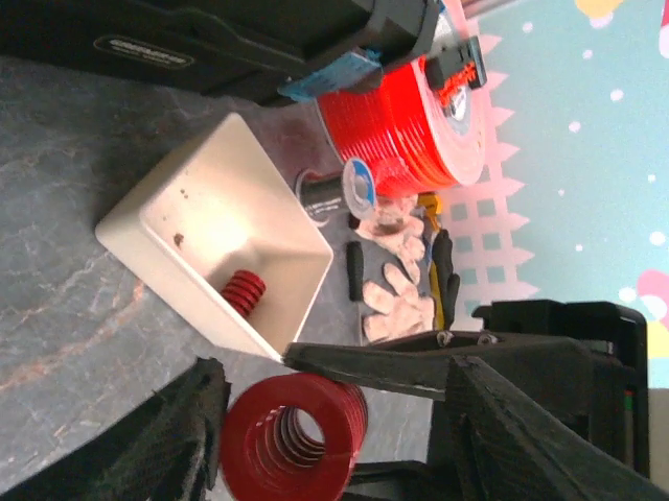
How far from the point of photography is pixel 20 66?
23.7 centimetres

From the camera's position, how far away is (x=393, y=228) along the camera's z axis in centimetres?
57.9

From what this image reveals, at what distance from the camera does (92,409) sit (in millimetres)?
247

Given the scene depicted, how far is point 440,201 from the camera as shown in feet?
2.389

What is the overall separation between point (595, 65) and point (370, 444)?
2.073 feet

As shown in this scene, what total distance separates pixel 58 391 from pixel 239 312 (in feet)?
0.401

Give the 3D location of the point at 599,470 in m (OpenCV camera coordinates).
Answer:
(0.034, 0.028, 0.053)

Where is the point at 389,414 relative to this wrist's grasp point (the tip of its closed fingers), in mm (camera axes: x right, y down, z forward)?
(63, 178, 442)

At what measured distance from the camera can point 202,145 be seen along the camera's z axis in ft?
0.822

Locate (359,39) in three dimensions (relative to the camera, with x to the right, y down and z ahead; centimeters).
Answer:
(1.1, -13.8, 25.8)

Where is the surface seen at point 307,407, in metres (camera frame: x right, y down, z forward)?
(-0.008, 0.036, 0.095)

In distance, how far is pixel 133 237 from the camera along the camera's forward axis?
229 mm

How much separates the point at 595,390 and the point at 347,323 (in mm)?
384

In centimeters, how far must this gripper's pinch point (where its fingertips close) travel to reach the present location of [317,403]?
0.6

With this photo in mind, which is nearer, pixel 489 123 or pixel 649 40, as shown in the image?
pixel 649 40

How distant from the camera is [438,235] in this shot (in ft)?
2.370

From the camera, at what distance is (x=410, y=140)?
1.512 feet

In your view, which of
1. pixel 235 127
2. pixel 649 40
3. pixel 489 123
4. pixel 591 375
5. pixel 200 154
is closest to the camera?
pixel 591 375

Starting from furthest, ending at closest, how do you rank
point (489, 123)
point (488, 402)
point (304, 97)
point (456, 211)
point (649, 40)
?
point (456, 211)
point (489, 123)
point (649, 40)
point (304, 97)
point (488, 402)

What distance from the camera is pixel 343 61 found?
28.3 centimetres

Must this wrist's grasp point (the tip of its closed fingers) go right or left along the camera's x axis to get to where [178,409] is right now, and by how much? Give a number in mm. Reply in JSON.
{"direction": "left", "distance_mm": 30}

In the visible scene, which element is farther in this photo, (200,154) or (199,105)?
(199,105)

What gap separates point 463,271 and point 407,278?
21.8 centimetres

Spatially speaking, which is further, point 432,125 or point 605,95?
point 605,95

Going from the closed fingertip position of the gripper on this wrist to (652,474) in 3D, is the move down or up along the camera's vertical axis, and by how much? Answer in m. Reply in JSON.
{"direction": "down", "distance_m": 0.030}

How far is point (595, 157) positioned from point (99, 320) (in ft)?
2.278
